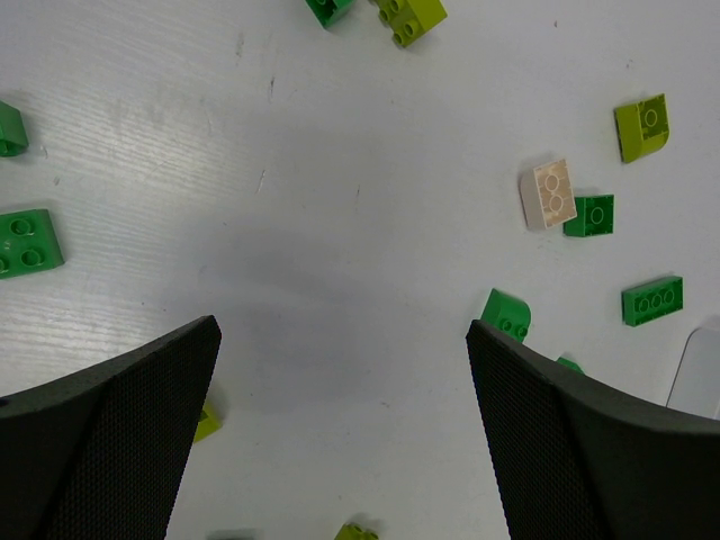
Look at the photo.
Would you need to subtract from the green brick at x=28, y=242's x-coordinate to reach the centre's x?
no
From the camera's view, the yellow-green brick at x=411, y=19 is not on which side of the green brick at x=28, y=242: left or right?
left
Which direction, left or right, must x grow across the image so that the yellow-green brick at x=411, y=19 gets a larger x than the green lego at x=644, y=126?
left
Suppose the wrist-camera picture is spun 180 degrees. Of the yellow-green brick at x=411, y=19 or the green brick at x=28, y=242, which ends up closer to the image's bottom?
the yellow-green brick
Stretching a string straight from the camera to each, which of the green lego at x=644, y=126 or the green brick at x=28, y=242 needs less string?
the green brick
